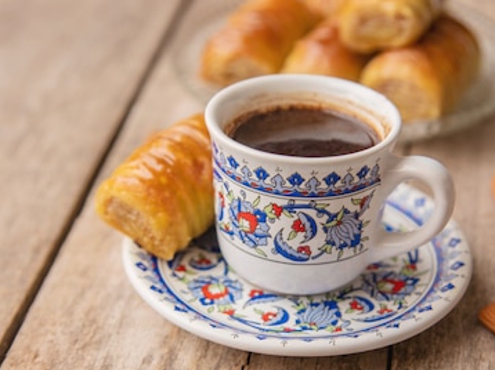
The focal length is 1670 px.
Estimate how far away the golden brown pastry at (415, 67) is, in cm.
66.2
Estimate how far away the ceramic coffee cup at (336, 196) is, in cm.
54.3
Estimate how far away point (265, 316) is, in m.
0.548
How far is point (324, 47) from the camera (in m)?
0.676
